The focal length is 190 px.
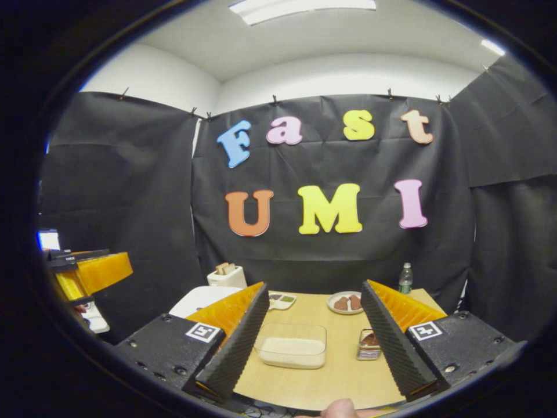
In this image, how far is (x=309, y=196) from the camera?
1074 millimetres

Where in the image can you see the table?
(340, 371)

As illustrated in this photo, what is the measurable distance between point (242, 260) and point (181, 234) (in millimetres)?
428

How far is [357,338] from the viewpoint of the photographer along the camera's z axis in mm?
448

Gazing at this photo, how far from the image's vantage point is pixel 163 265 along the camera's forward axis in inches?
38.24

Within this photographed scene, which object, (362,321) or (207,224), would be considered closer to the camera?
(362,321)

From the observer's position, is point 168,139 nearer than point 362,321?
No

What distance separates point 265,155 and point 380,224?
84.7 centimetres

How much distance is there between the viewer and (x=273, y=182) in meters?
1.136

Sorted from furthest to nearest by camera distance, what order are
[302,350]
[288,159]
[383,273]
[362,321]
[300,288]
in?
[288,159]
[300,288]
[383,273]
[362,321]
[302,350]

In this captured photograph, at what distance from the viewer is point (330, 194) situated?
1.038 meters

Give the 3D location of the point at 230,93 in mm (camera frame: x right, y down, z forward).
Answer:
(-549, -1291, 1474)

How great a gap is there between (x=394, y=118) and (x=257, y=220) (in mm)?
1213

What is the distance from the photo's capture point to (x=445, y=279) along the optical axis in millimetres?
683

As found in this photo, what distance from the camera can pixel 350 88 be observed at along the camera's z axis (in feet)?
3.669

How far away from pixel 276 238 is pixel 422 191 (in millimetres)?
921

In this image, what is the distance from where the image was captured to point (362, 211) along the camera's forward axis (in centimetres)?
95.8

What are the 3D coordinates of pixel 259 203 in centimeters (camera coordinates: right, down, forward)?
(-11.6, -3.8, 113.8)
